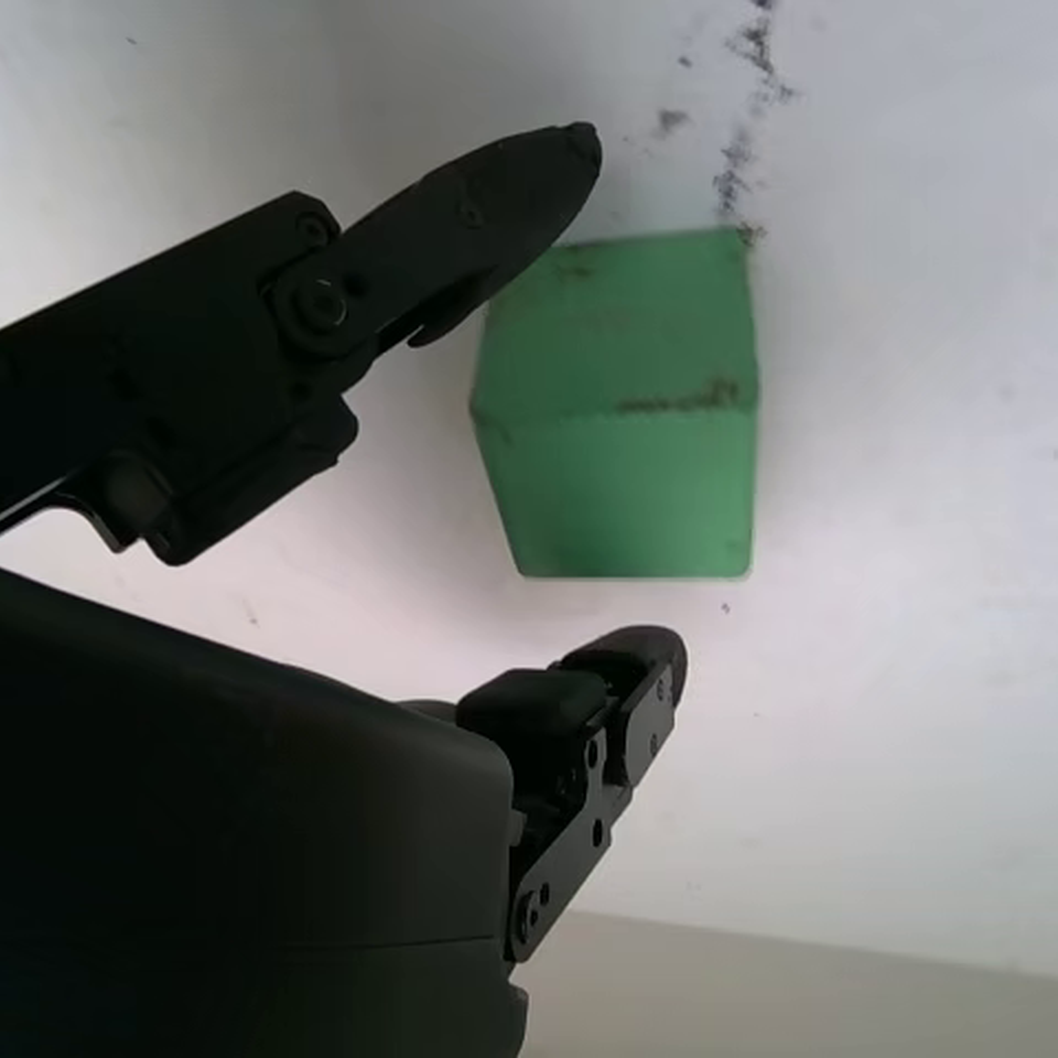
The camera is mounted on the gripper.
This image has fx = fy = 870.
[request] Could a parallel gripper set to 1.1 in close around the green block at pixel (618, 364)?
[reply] no
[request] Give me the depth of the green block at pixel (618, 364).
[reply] 152 mm
